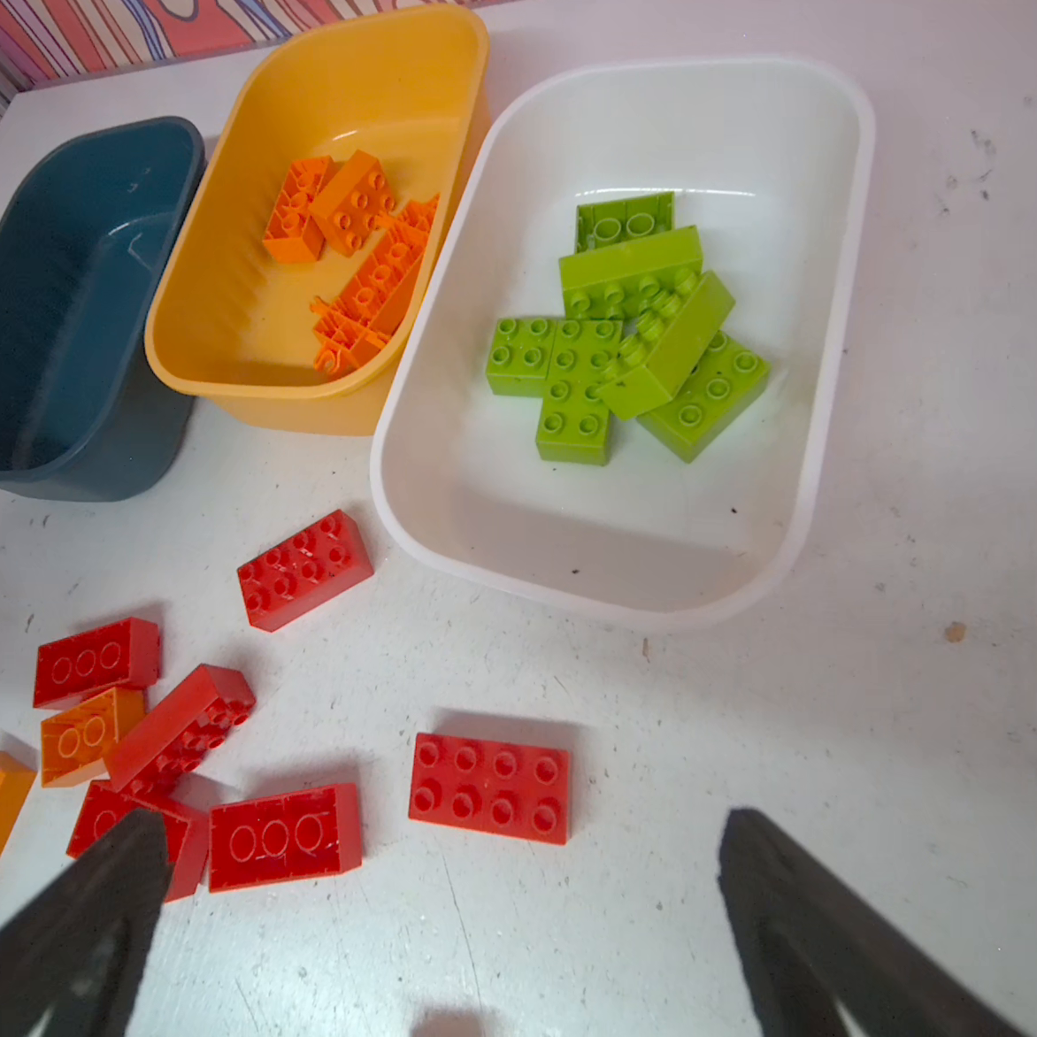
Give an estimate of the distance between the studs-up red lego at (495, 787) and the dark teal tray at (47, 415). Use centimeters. 39.2 cm
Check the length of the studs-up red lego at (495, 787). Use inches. 2.5 in
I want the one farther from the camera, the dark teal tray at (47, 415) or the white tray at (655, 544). the dark teal tray
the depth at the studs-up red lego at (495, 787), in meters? 0.237 m
